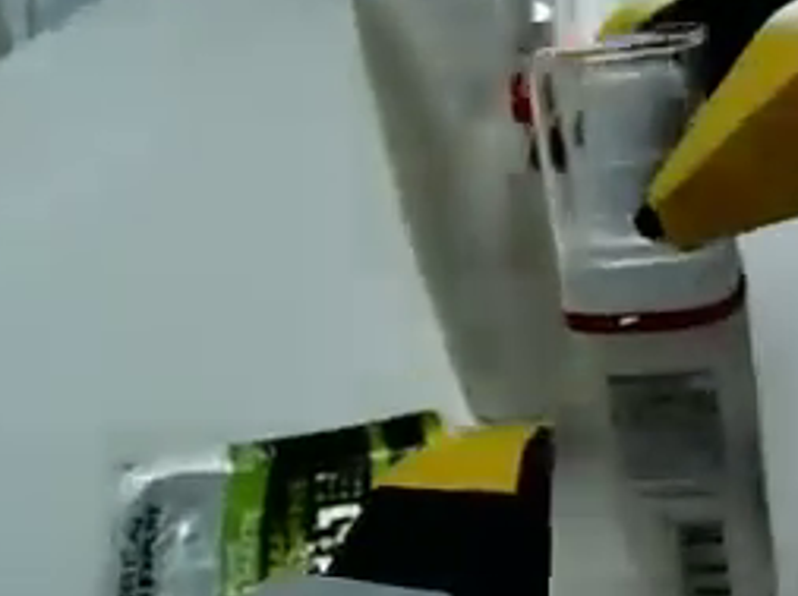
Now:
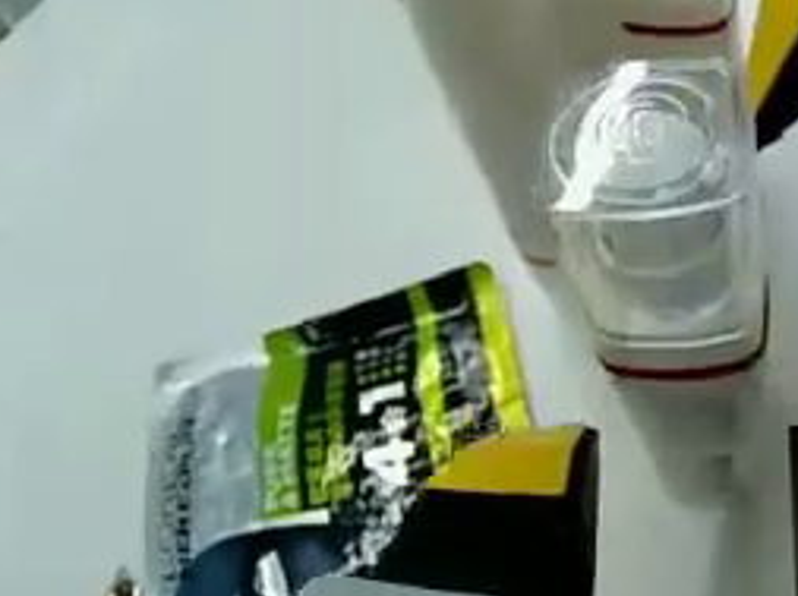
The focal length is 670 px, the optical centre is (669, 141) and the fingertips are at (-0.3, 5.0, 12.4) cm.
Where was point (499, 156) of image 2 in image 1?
[453, 308]
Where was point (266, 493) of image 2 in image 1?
[227, 583]
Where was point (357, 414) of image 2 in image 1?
[317, 527]
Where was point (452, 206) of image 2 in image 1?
[406, 356]
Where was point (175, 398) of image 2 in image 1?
[138, 488]
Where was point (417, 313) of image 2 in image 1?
[373, 448]
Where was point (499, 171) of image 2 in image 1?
[452, 323]
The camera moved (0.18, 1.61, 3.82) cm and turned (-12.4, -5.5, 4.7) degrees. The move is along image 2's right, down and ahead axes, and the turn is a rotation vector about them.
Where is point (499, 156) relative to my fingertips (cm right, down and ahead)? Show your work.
In image 1: (453, 308)
Lens distortion: too large to triangulate
Estimated depth ≈ 15.0 cm
Right of the camera = (x - centre x) * depth / focal length = (499 - 669) * 15.0 / 670 = -3.8 cm
Down from the camera = (y - centre y) * depth / focal length = (156 - 141) * 15.0 / 670 = 0.3 cm
Offset = (right, down, depth) - fingertips = (-3.8, 0.3, 15.0) - (-0.3, 5.0, 12.4) = (-3.5, -4.7, 2.6) cm
Between the fingers? no
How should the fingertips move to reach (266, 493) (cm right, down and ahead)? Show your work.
In image 1: (227, 583)
Lens distortion: too large to triangulate
Estimated depth ≈ 16.1 cm
Right of the camera ≈ -12.7 cm
Down from the camera ≈ 11.1 cm
Offset = (right, down, depth) - fingertips = (-12.7, 11.1, 16.1) - (-0.3, 5.0, 12.4) = (-12.4, 6.1, 3.7) cm
Between the fingers? no
